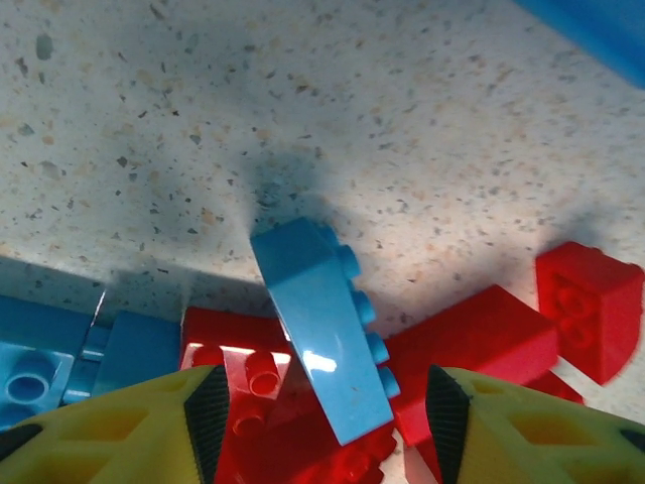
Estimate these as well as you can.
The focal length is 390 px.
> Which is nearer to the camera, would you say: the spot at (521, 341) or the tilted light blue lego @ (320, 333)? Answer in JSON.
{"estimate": "tilted light blue lego @ (320, 333)"}
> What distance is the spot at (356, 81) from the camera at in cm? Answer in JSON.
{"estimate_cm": 11.4}
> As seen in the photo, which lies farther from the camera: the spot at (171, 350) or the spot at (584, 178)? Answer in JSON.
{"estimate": "spot at (584, 178)"}
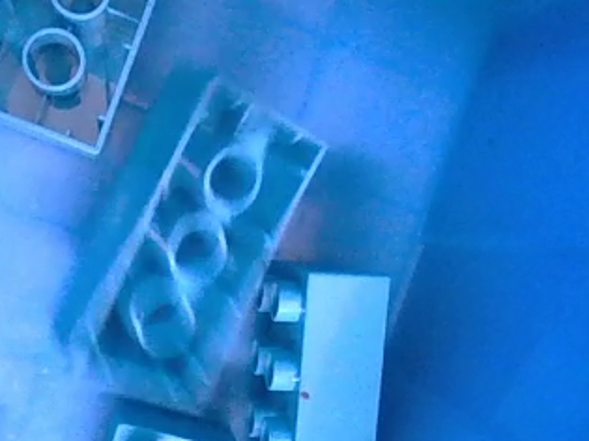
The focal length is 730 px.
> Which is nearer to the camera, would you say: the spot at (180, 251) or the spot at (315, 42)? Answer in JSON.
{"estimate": "spot at (180, 251)"}
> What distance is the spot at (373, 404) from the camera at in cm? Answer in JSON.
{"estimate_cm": 16.4}
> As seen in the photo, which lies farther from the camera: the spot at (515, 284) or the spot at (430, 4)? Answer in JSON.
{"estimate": "spot at (430, 4)"}
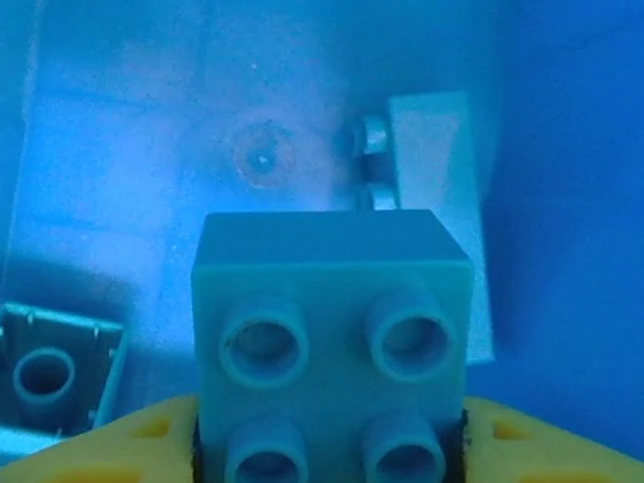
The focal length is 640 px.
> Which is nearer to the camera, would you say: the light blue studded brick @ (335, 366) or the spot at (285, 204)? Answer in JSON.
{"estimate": "light blue studded brick @ (335, 366)"}
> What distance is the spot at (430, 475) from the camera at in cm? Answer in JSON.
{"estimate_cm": 7.4}
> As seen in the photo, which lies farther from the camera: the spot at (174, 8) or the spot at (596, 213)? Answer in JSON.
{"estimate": "spot at (174, 8)"}
